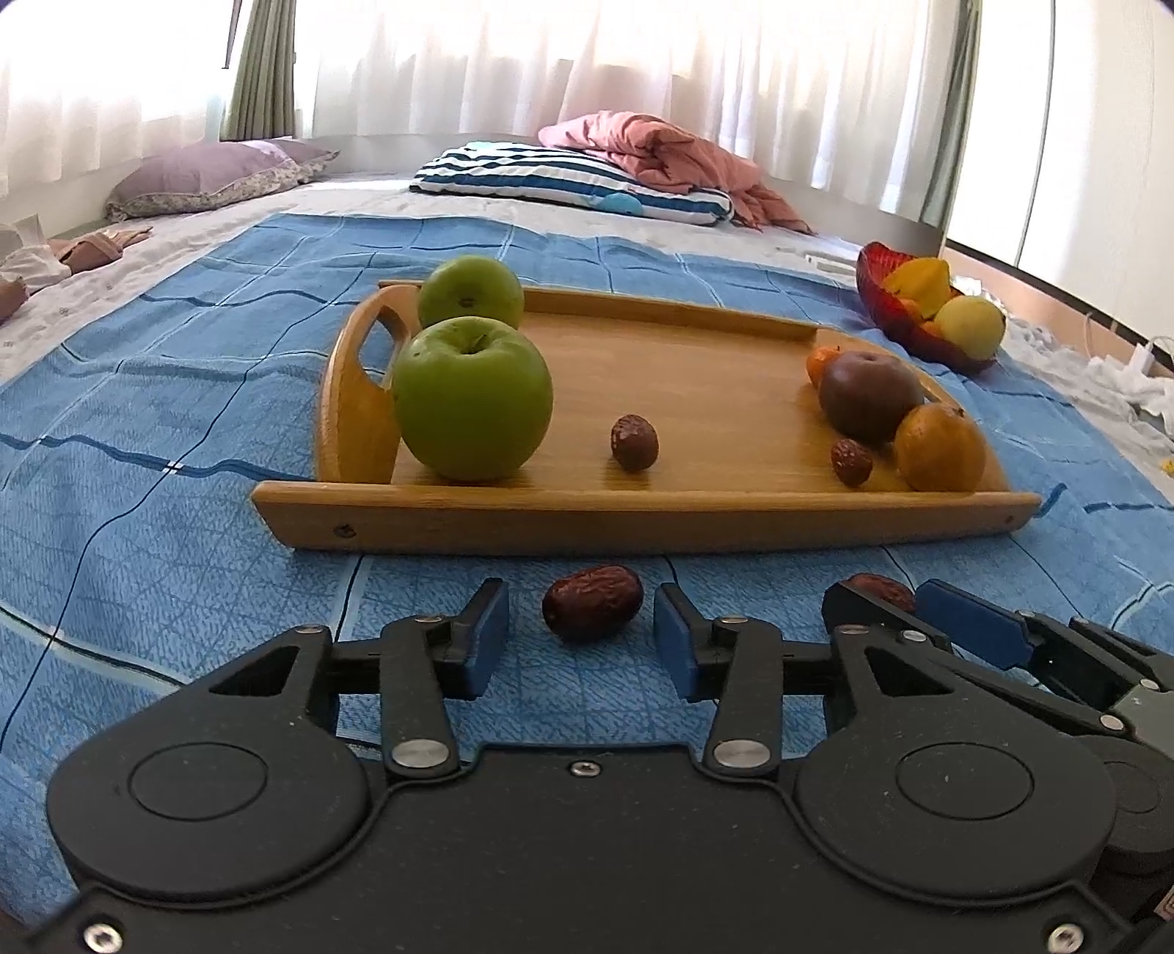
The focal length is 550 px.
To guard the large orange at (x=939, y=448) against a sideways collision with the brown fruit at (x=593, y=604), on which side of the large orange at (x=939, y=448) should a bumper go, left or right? Left.
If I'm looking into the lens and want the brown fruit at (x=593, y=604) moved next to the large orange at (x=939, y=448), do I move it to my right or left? Left.
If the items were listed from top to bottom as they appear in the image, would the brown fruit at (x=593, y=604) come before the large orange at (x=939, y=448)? No.
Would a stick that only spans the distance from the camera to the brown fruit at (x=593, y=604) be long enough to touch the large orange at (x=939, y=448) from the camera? No.
